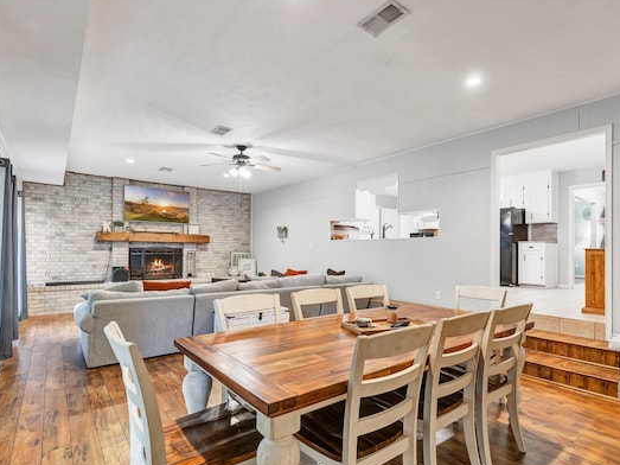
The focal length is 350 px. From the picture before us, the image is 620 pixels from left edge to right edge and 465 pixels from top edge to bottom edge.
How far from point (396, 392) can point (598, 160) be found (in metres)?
6.45

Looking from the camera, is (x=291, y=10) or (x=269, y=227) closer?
(x=291, y=10)

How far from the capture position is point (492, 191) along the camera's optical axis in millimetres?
4282

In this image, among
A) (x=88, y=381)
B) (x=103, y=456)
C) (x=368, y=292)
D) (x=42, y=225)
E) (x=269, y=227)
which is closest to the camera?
(x=103, y=456)

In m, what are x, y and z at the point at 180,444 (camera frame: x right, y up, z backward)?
(-0.49, -0.82, -1.39)

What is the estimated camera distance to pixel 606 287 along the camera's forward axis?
327cm

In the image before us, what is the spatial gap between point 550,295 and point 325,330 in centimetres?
519

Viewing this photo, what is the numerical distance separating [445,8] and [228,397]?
105 inches

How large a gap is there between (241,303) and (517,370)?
177 centimetres

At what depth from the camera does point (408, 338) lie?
1349 millimetres

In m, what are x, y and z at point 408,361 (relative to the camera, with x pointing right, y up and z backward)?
(0.44, -0.58, -1.54)

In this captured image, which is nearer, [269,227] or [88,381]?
[88,381]

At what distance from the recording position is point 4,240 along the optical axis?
430 centimetres

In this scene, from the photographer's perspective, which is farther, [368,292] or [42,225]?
[42,225]

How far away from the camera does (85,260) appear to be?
7.67 metres

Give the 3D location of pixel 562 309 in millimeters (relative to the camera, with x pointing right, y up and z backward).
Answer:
(3285, -995, -4311)

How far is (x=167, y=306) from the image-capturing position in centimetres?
407

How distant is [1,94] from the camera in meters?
2.92

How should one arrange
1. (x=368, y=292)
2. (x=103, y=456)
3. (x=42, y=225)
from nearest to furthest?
(x=103, y=456)
(x=368, y=292)
(x=42, y=225)

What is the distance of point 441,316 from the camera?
2.48 metres

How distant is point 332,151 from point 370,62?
2.67 m

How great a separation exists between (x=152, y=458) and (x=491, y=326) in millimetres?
1588

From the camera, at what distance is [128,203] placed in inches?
319
